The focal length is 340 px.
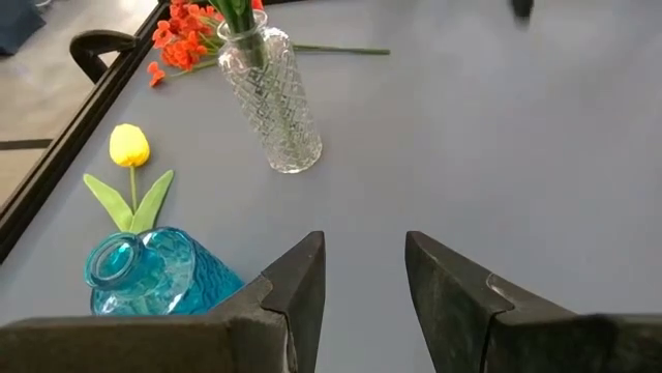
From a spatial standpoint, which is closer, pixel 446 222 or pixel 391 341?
pixel 391 341

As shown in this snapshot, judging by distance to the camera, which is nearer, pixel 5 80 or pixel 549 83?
pixel 549 83

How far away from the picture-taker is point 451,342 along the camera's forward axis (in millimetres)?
73

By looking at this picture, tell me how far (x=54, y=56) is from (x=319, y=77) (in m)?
2.841

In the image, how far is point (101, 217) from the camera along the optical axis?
0.324m

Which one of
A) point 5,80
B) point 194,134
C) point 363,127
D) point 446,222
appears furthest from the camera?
point 5,80

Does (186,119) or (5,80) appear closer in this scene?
(186,119)

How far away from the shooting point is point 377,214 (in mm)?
274

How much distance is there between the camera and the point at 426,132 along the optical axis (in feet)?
1.029

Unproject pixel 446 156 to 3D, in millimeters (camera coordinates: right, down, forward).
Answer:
(98, -29, 295)

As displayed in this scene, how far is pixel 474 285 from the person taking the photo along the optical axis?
0.069m

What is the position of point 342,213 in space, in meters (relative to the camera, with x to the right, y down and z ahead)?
(0.007, 0.020, 0.280)

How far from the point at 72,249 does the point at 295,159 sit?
225mm

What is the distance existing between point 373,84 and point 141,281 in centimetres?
28.9

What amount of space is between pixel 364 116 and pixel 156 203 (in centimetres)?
21.9

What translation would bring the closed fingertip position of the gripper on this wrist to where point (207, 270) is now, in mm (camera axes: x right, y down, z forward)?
(-85, 29, 88)

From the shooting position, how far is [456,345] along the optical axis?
7.1 cm

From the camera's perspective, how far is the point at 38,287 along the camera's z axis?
29.2 centimetres

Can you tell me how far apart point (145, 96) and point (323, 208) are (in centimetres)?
30.3

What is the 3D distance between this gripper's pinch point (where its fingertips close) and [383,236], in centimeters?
15.7

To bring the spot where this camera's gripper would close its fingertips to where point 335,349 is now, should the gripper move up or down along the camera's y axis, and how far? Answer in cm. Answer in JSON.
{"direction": "down", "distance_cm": 8.8}

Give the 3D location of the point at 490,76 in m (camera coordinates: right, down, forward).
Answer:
(0.160, -0.116, 0.340)

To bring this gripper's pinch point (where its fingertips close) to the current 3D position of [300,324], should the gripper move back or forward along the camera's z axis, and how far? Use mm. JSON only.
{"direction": "back", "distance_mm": 41}

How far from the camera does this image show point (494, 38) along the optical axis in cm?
37.2

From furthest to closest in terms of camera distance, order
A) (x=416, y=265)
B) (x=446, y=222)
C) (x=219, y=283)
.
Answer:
(x=446, y=222)
(x=219, y=283)
(x=416, y=265)

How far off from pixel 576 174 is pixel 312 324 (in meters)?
0.271

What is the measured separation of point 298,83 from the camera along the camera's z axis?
259mm
